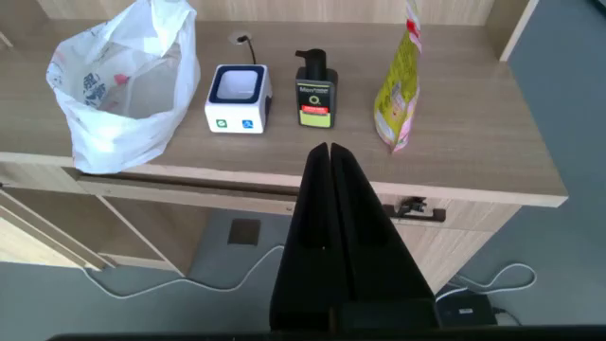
Please report the distance between the lens and the dark pump bottle.
Options: 31.6 inches | 10.8 inches | 18.4 inches
18.4 inches
What's the actual width across the dark pump bottle?
Options: 2.4 inches | 1.2 inches
2.4 inches
